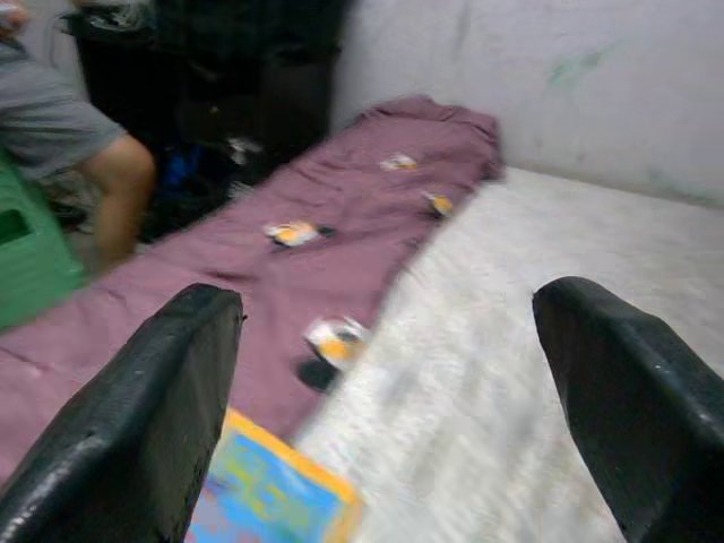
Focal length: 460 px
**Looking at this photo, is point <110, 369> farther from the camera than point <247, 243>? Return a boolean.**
False

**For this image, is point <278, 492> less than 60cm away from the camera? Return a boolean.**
True

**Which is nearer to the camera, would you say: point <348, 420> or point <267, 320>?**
Point <348, 420>.

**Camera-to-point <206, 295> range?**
9.1cm.

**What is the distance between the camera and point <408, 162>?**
107.2cm.

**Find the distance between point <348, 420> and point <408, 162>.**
72.9cm.

